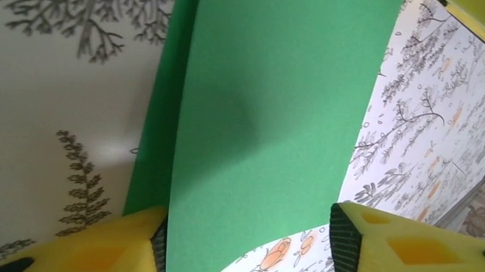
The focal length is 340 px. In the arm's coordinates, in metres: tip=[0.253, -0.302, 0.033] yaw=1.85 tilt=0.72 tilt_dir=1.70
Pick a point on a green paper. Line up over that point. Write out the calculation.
Green paper: at (150, 180)
Where the gripper would land: (219, 183)
Error right in the image ≈ -0.021 m
Error up in the image ≈ 0.015 m
Image right, in the arm's axes = (cos(yaw), sin(yaw)) = (cos(1.85), sin(1.85)) = (-0.276, 0.961)
Image up, in the arm's axes = (-sin(yaw), cos(yaw)) = (-0.961, -0.276)
Move = error right × image right + error up × image up = -0.021 × (-0.276, 0.961) + 0.015 × (-0.961, -0.276) = (-0.009, -0.024) m
Target = tip + move = (0.253, -0.302) + (-0.009, -0.024) = (0.244, -0.326) m
Distance to move = √((-0.009)² + (-0.024)²) = 0.026 m
Lined up before moving (within 0.02 m)? 0.026 ≥ 0.02, so no
